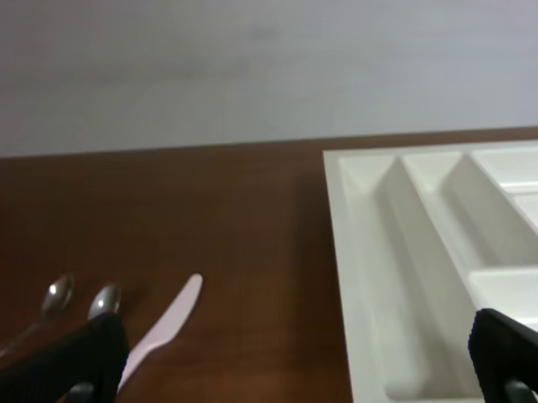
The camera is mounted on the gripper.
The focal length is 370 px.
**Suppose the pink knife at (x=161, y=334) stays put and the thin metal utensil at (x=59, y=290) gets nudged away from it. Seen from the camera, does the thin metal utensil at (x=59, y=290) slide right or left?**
left

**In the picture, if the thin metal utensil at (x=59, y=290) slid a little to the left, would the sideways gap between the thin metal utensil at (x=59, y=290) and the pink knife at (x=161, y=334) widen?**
yes

